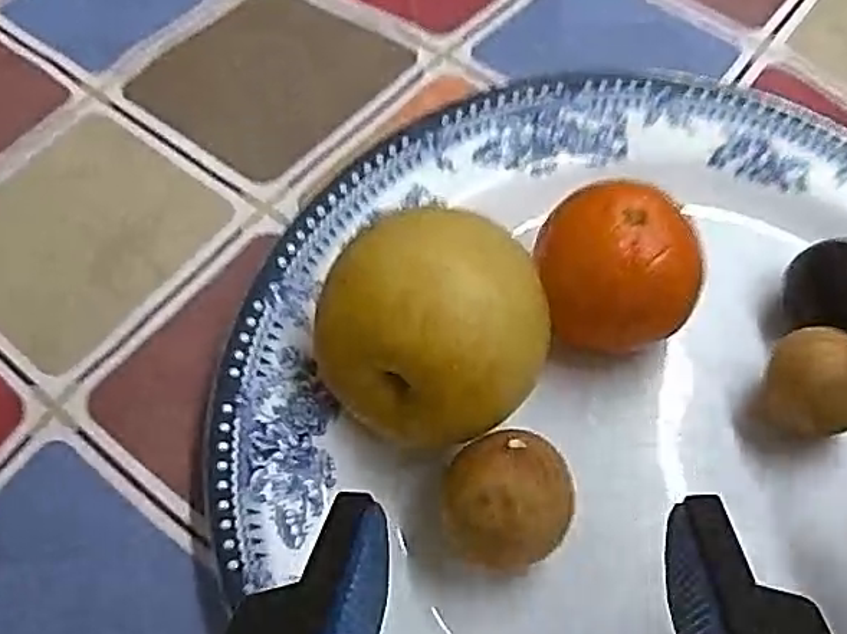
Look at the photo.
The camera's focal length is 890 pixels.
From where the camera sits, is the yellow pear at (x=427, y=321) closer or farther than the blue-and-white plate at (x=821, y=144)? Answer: closer
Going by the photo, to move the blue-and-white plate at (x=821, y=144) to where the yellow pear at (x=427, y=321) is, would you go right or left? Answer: left
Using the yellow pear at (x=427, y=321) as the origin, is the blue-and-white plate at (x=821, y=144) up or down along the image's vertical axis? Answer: up
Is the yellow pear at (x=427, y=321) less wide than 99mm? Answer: yep
